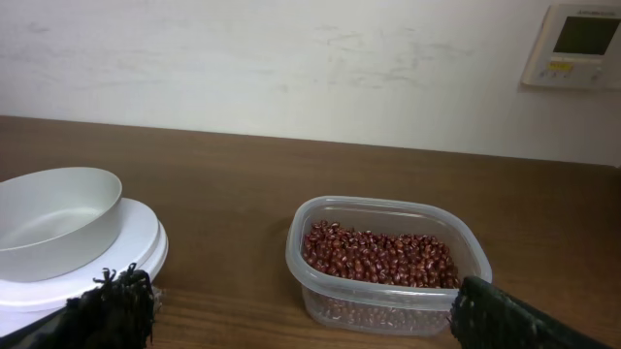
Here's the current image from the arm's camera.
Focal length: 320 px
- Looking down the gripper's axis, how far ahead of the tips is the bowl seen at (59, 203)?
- 20.1 cm
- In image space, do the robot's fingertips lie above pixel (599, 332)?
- Yes
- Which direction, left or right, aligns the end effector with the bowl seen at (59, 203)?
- Left
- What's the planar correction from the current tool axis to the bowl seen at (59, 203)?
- 25.2 cm to the left, 8.6 cm down
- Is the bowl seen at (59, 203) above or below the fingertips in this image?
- Above
